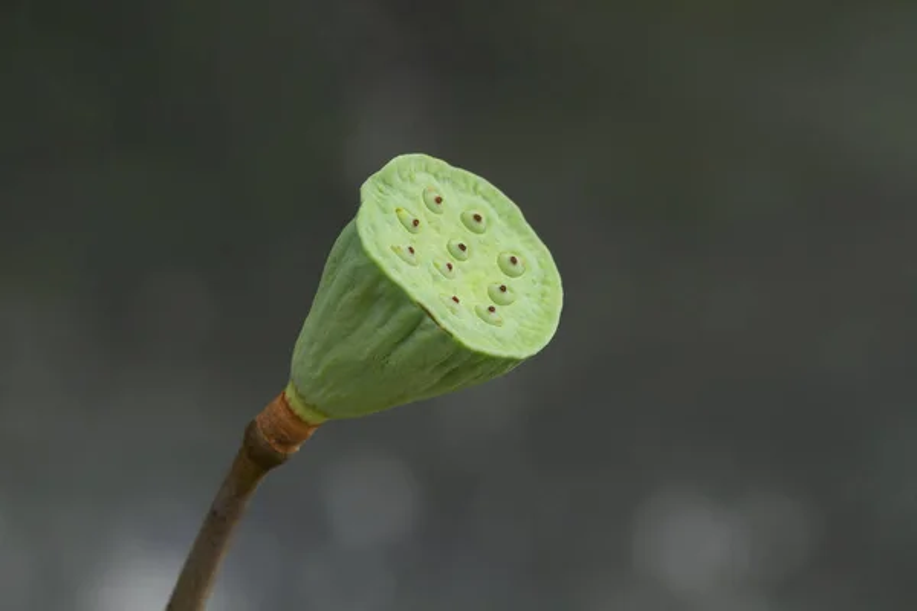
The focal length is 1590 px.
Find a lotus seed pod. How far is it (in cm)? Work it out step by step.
Position in the image: (424, 295)
Endpoints: (295, 408), (518, 210)
Size in pixels = sqrt((518 - 295)**2 + (408 - 210)**2) = 298 px
Actual size ~ 8.8 cm
Depth = focal length * actual size / size in pixels = 1590 * 8.8 / 298 = 47.0 cm
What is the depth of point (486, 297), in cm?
47.4
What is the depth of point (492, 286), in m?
0.48
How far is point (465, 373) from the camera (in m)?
0.46
